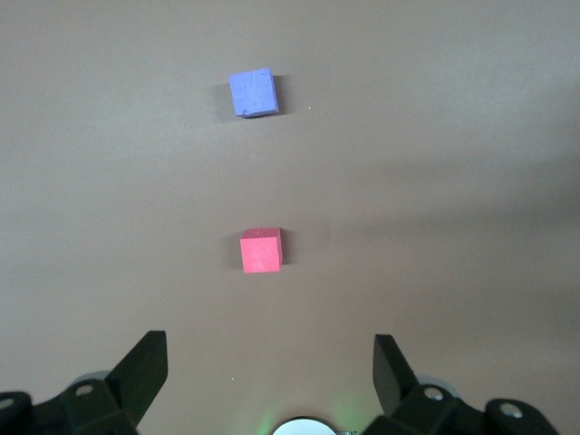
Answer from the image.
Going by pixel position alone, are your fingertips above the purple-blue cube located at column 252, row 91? no
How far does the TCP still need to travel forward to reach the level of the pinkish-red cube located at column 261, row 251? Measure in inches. 15.7 inches
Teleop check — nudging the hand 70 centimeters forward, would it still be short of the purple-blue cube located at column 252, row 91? no
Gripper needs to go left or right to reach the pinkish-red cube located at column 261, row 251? left
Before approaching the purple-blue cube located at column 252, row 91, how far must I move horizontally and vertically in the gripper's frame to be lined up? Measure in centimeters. left: 4.9 centimeters / up: 21.9 centimeters
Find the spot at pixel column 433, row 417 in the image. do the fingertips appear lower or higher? higher
